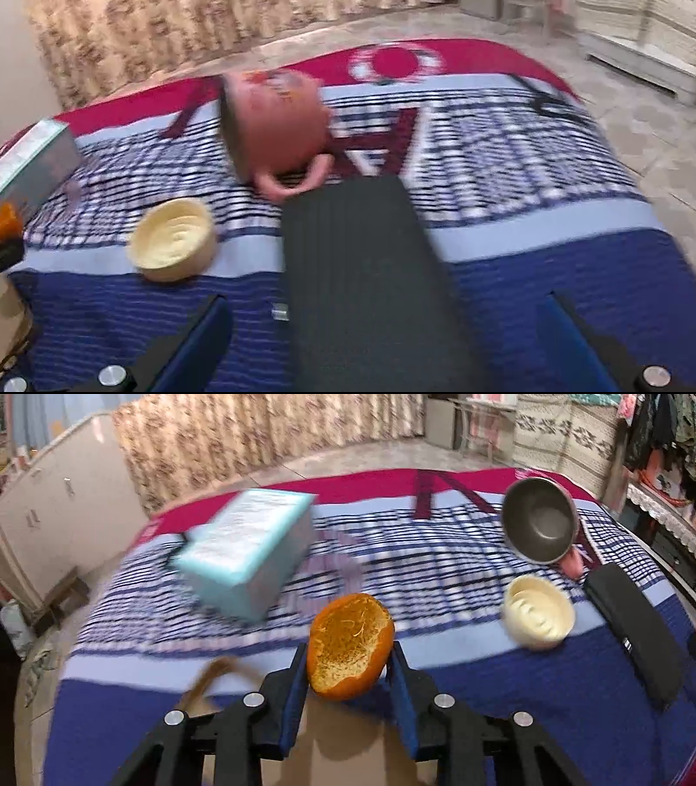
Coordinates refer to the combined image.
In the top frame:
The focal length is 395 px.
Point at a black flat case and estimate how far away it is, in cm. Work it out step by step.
Position in the image: (375, 311)
Edges: (288, 334), (454, 287)
Apparent span = √((454 − 288)² + (334 − 287)²) = 173 px
True span ≈ 7.7 cm
Depth = focal length × true span / apparent span = 395 × 7.7 / 173 = 17.6 cm
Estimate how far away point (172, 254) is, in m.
0.216
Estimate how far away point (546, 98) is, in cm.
32.4
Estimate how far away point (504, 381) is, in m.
0.146
